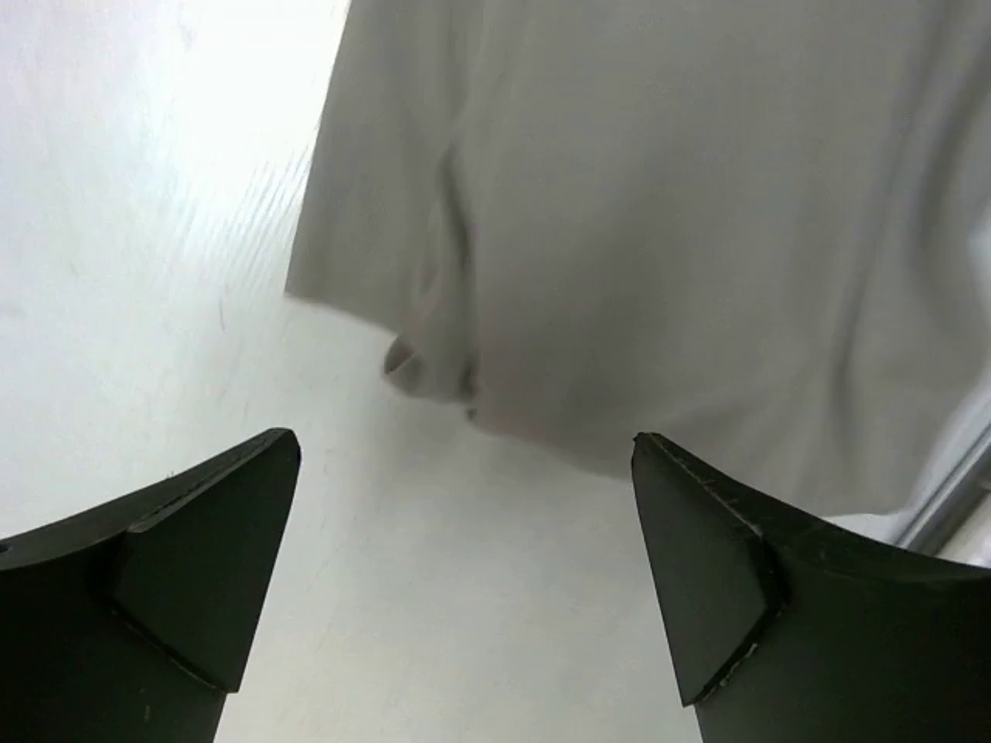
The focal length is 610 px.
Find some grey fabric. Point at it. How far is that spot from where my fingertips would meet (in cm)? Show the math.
Where the fingertips would meet: pixel (461, 445), depth ≈ 14.9 cm
Grey fabric: pixel (683, 220), depth ≈ 23.1 cm
Ahead = object depth − fingertip depth = 23.1 − 14.9 = 8.2 cm
Right of the fingertips ≈ 8.1 cm
Down from the fingertips ≈ -7.6 cm
Total distance = √(ahead² + right² + down²) = √(8.2² + 8.1² + (-7.6)²) = 13.8 cm
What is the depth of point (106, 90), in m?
0.207
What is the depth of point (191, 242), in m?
0.224
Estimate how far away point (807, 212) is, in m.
0.229
